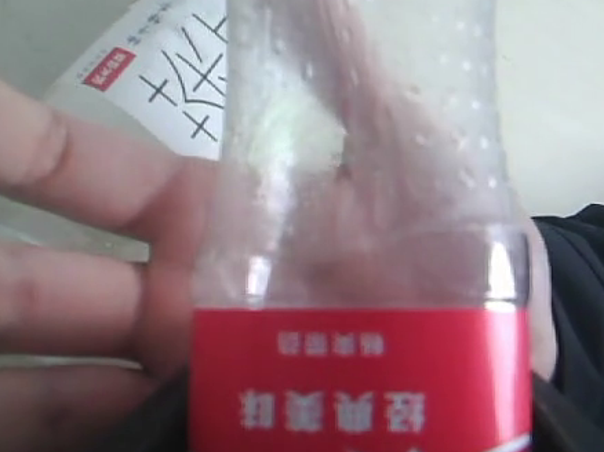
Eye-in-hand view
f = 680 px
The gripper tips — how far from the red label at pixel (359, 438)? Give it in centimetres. 4
